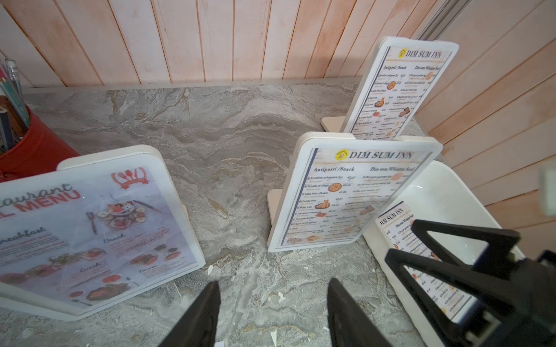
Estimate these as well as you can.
Are the camera and the spot at pixel (491, 188) separated by more than 90 cm? (yes/no) no
Verify: the spot at pixel (340, 12) has smaller depth from the camera than the spot at pixel (233, 245). (yes/no) no
what is distance of the spot at pixel (327, 245) to the camera
Answer in cm. about 35.0 cm
Could you check which is nearer to the camera, the spot at pixel (273, 294) or the spot at pixel (469, 120)? the spot at pixel (273, 294)
Depth to the spot at pixel (380, 120), please. Answer in cm. about 39.3 cm
